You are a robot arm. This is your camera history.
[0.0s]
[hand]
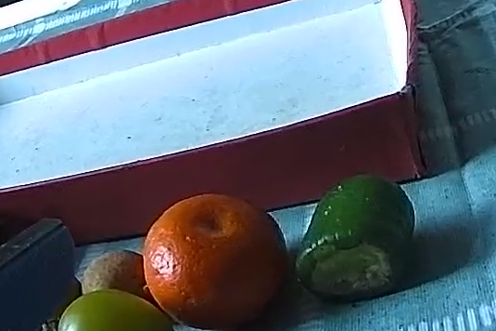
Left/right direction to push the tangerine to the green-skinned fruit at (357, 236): right.
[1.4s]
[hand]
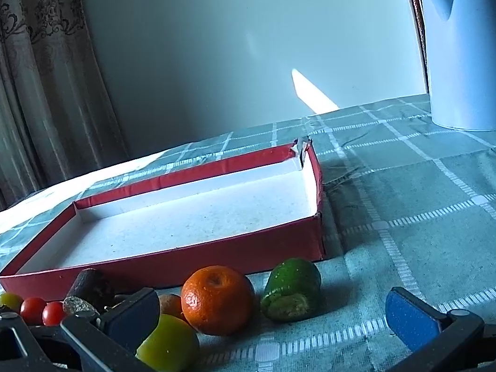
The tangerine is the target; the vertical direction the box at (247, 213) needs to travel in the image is down.
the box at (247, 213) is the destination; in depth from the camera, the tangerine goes farther
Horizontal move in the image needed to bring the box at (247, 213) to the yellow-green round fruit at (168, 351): left.
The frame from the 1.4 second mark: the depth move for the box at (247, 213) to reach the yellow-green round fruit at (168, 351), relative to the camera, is closer
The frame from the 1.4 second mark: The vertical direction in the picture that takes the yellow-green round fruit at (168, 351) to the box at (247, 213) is up.
